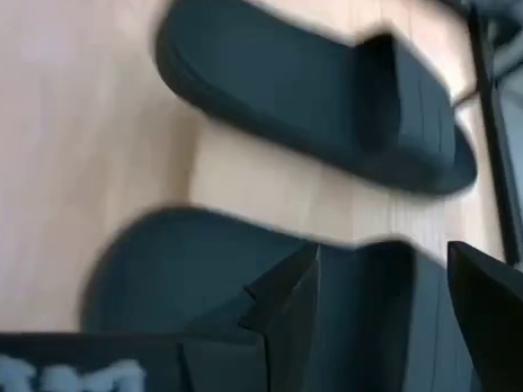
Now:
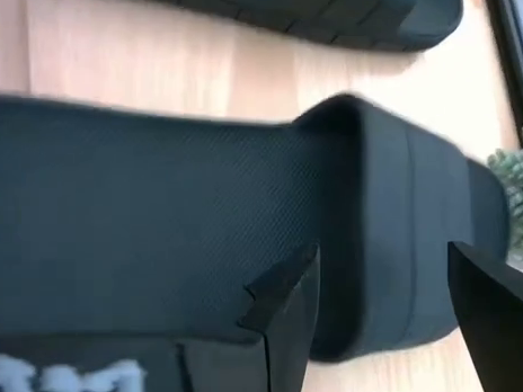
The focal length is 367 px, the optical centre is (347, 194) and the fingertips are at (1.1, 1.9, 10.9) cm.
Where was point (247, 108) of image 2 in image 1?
[318, 227]
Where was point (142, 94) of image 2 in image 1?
[252, 207]
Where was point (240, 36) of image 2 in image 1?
[323, 172]
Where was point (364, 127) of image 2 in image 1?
[409, 263]
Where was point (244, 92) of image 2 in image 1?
[317, 214]
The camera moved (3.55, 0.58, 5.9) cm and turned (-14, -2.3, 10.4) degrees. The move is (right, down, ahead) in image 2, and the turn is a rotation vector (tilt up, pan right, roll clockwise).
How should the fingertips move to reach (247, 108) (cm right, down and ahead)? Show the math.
In image 1: (318, 227)
Lens distortion: small
Without the rotation = (318, 227) rotated by (14, 2.3, -10.4) degrees = (331, 141)
Parallax in x = 331 - 247 = 84 px
Pixels from centre = 331 - 347 = -16 px
Depth = (focal length · move right - pixels from centre · move ahead) / parallax = (367 · 3.55 - (-16) · 5.9) / 84 = (1302.85 - (-94.4)) / 84 = 1397.25 / 84 = 16.6 cm
Right of the camera = (x - centre x) · depth / focal length = (247 - 347) · 16.6 / 367 = -4.5 cm
Down from the camera = (y - centre y) · depth / focal length = (108 - 194) · 16.6 / 367 = -3.9 cm
Offset = (right, down, depth) - fingertips = (-4.5, -3.9, 16.6) - (1.1, 1.9, 10.9) = (-5.6, -5.8, 5.7) cm
Would the fingertips close on that exact spot? no
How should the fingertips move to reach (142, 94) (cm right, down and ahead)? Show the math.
In image 1: (252, 207)
Lens distortion: small
Without the rotation = (252, 207) rotated by (14, 2.3, -10.4) degrees = (262, 133)
Parallax in x = 262 - 142 = 120 px
Pixels from centre = 262 - 347 = -85 px
Depth = (focal length · move right - pixels from centre · move ahead) / parallax = (367 · 3.55 - (-85) · 5.9) / 120 = (1302.85 - (-501.5)) / 120 = 1804.35 / 120 = 15.0 cm
Right of the camera ≈ -8.5 cm
Down from the camera ≈ -4.2 cm
Offset = (right, down, depth) - fingertips = (-8.5, -4.2, 15.0) - (1.1, 1.9, 10.9) = (-9.6, -6.1, 4.1) cm
Would the fingertips close on that exact spot? no
